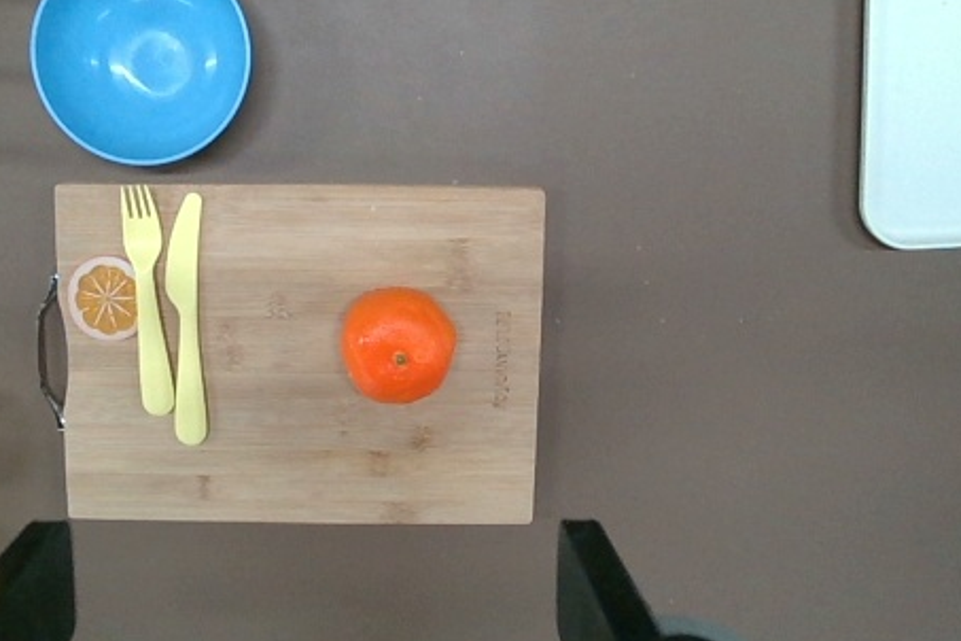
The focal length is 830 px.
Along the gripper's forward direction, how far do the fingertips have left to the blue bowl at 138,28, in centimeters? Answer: ~37.8 cm
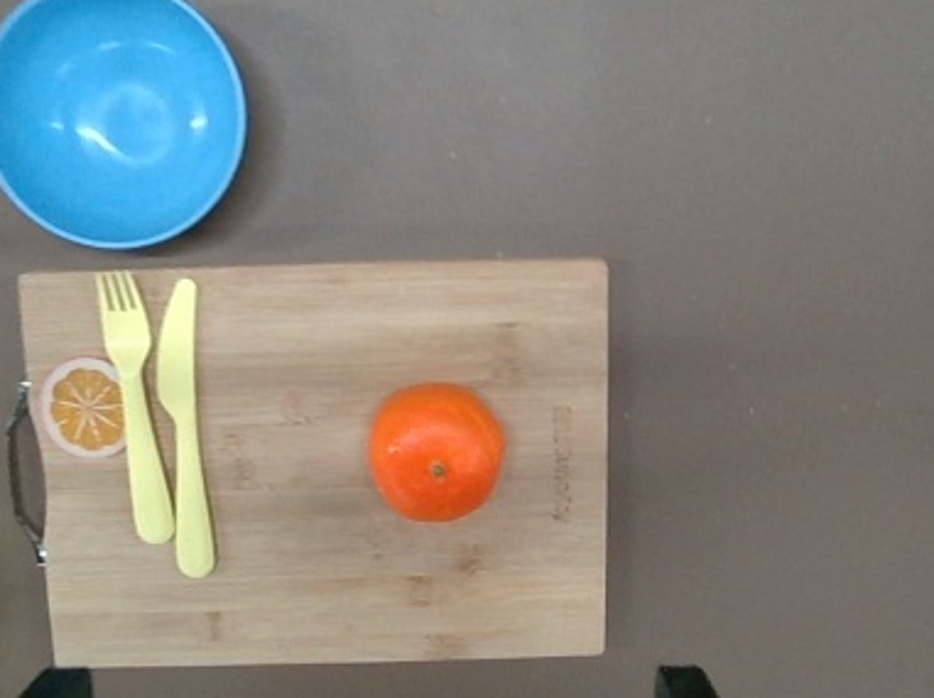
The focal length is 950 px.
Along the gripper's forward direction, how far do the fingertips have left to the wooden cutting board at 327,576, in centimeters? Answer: ~38.3 cm
